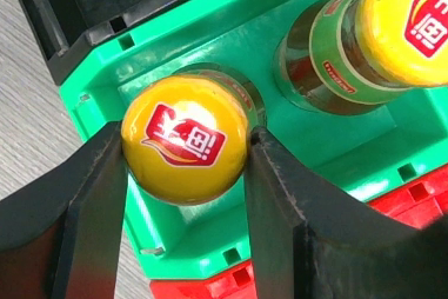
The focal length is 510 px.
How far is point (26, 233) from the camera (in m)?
0.07
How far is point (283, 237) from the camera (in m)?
0.08
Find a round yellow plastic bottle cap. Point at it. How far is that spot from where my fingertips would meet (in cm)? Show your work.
Where the fingertips would meet: at (183, 136), depth: about 14.9 cm
Round yellow plastic bottle cap: at (184, 132), depth: about 12.5 cm
Ahead = object depth - fingertip depth = 12.5 - 14.9 = -2.4 cm
Right of the fingertips: about 0.1 cm
Down from the fingertips: about -0.4 cm
Straight-line distance = sqrt(ahead^2 + right^2 + down^2) = sqrt((-2.4)^2 + 0.1^2 + (-0.4)^2) = 2.4 cm
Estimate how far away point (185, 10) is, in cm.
24.4
